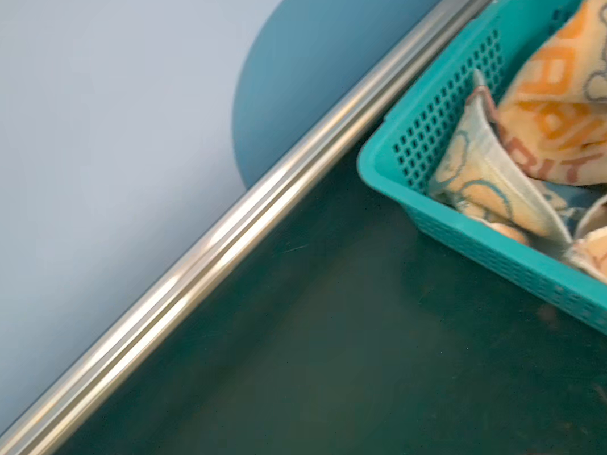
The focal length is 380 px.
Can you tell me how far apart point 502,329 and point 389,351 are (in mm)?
96

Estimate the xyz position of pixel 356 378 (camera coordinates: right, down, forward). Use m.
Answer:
(0.048, 0.125, 0.336)

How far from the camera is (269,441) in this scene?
33.8 cm

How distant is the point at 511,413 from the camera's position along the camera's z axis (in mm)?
283

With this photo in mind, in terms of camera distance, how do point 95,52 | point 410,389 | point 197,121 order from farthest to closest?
1. point 197,121
2. point 410,389
3. point 95,52

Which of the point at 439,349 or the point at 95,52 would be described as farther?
the point at 439,349

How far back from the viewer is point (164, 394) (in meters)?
0.40

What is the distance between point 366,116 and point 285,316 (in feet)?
0.69

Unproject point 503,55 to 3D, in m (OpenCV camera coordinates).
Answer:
(0.208, -0.166, 0.383)

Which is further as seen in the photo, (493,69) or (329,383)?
(493,69)

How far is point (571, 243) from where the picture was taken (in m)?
0.25

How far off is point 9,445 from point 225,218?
274 mm

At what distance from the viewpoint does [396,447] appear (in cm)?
30.0

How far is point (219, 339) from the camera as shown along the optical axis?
0.41m

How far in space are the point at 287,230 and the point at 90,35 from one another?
0.25m

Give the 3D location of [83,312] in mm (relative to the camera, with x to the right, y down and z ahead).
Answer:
(-209, 75, 375)

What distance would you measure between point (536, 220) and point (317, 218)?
222mm

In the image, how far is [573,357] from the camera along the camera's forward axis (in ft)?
0.93

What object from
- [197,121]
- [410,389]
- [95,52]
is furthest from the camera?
[197,121]

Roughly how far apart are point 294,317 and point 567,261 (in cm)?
24.2

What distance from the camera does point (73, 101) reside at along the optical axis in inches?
11.12

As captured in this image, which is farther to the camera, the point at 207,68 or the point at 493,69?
the point at 493,69

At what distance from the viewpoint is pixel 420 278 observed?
1.171ft
